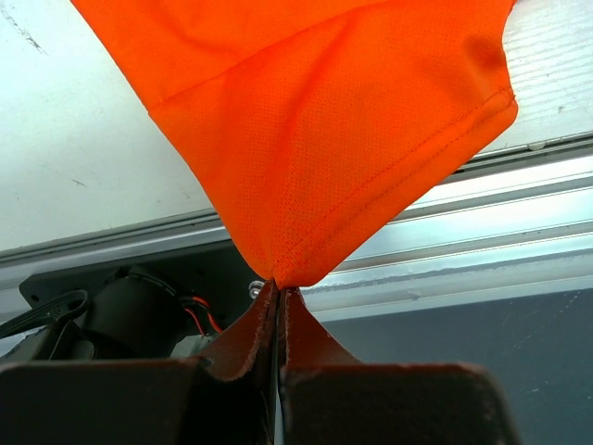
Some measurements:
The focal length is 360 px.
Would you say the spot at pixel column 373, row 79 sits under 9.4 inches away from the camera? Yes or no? yes
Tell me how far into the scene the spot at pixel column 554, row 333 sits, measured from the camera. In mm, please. 241
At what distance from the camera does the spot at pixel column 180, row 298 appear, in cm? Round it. 25
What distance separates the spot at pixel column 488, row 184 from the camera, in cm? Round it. 20
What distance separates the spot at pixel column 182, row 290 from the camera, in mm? 254
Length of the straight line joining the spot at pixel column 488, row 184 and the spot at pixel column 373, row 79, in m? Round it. 0.09
